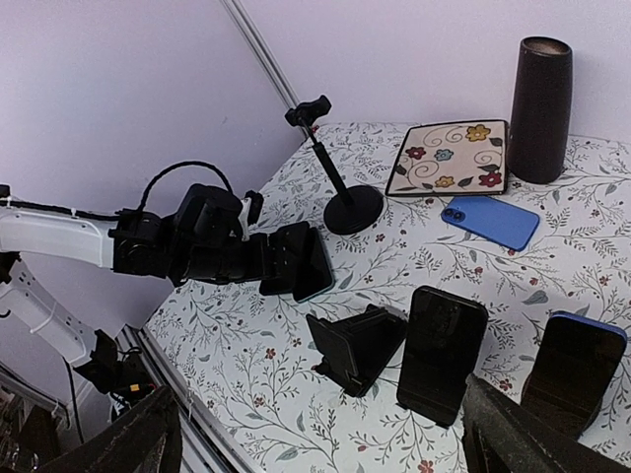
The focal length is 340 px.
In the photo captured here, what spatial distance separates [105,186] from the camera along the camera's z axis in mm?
626

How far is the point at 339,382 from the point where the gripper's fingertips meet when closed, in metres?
0.327

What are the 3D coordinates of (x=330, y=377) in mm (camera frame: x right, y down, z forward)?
(18, 182, 401)

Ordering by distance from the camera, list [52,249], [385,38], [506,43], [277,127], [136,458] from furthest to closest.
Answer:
[277,127] → [385,38] → [506,43] → [52,249] → [136,458]

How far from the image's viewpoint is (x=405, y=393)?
12.34 inches

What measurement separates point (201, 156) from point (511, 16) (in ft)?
2.359

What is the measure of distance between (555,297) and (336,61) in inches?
25.71

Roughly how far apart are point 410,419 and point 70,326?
1.616 feet

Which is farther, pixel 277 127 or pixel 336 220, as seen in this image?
pixel 277 127

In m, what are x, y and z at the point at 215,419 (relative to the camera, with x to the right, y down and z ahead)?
(-0.151, 0.276, 0.435)

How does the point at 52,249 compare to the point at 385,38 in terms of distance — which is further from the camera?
the point at 385,38

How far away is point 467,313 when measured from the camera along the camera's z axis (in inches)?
9.73

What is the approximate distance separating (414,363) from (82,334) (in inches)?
18.97

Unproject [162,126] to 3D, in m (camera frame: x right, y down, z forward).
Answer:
(-0.353, -0.247, 0.686)

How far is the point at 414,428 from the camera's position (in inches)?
12.52

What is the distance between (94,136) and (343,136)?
0.588m

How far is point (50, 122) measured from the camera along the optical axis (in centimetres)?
50.6

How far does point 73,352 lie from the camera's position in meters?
0.404

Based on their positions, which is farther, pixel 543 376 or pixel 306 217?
pixel 306 217

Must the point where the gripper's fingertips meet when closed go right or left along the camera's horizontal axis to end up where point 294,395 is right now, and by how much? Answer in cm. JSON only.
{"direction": "left", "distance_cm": 3.1}

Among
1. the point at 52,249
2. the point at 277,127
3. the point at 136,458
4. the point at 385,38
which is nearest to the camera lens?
the point at 136,458

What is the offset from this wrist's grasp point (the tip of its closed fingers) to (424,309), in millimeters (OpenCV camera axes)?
(92, 13, 183)

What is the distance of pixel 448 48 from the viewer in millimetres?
519

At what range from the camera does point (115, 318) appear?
0.695 m

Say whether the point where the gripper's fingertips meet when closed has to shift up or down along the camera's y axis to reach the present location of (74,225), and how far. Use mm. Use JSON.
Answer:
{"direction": "up", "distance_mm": 63}

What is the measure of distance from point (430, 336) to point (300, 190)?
1.686 feet

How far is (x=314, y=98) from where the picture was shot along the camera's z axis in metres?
0.855
